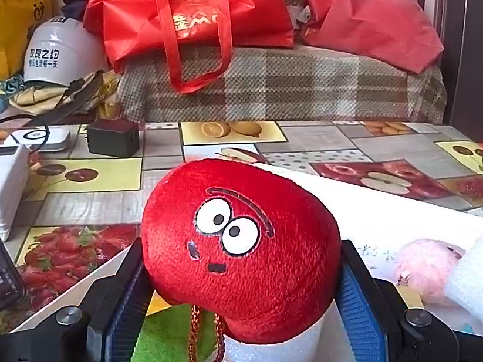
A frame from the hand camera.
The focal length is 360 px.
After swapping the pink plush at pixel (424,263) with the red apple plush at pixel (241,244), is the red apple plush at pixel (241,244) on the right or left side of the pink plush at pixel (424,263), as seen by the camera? right
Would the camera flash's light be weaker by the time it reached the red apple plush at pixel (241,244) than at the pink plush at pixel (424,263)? no
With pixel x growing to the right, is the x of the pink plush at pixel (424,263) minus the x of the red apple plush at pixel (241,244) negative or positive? positive
